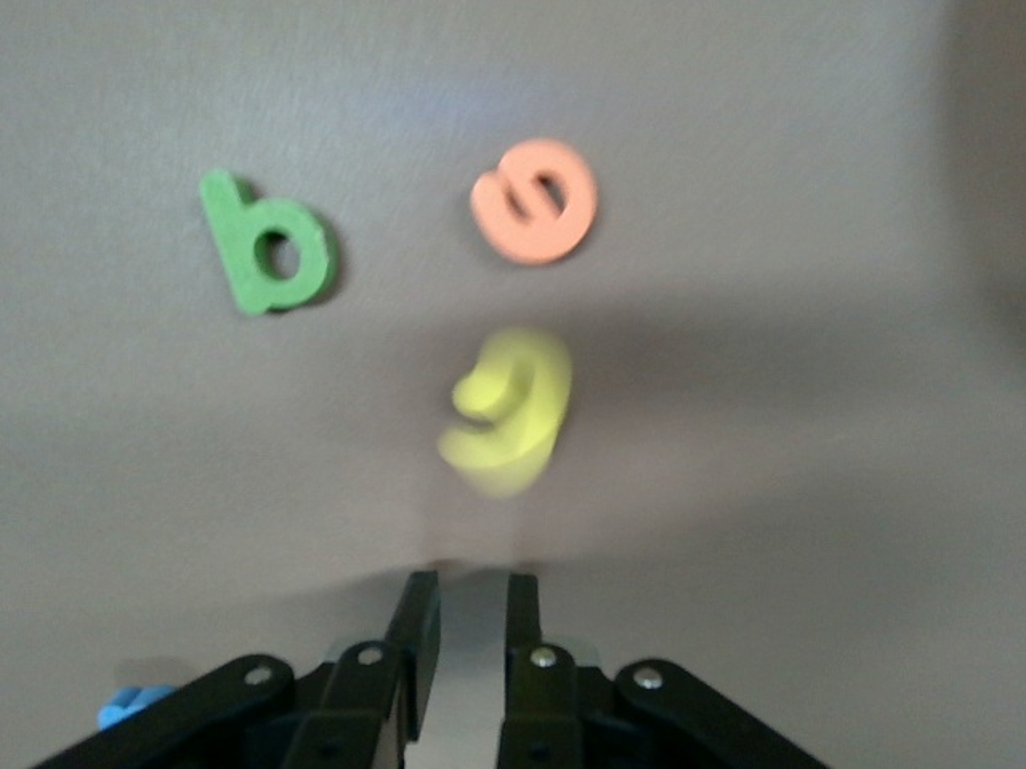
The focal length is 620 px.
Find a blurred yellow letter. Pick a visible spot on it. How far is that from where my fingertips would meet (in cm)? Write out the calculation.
Where the fingertips would meet: pixel (476, 612), depth ≈ 16.4 cm
Blurred yellow letter: pixel (510, 409), depth ≈ 15.2 cm
Ahead = object depth - fingertip depth = 15.2 - 16.4 = -1.2 cm
Right of the fingertips ≈ 0.9 cm
Down from the fingertips ≈ -5.4 cm
Straight-line distance = √(ahead² + right² + down²) = √((-1.2)² + 0.9² + (-5.4)²) = 5.6 cm
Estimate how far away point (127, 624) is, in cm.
16.8
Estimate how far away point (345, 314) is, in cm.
15.1
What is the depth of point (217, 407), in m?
0.16
